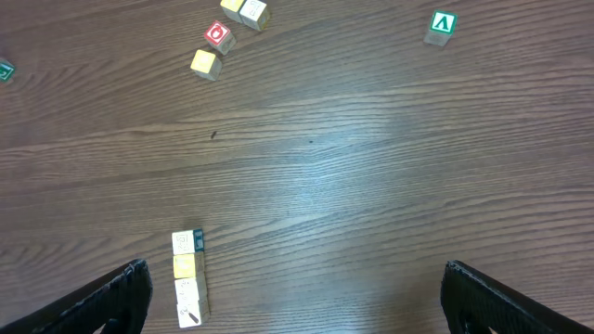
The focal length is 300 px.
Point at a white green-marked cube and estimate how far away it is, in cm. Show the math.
Position in the image: (440, 32)
Edge pixels: (430, 25), (452, 32)
Apparent size = √((452 − 430)² + (32 − 25)²) = 23 px
Actual size ≈ 3.0 cm
Depth = focal length × actual size ÷ apparent size = 300 × 3.0 ÷ 23 = 39.1 cm
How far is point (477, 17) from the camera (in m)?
0.406
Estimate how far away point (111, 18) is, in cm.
49.1
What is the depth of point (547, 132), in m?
0.378
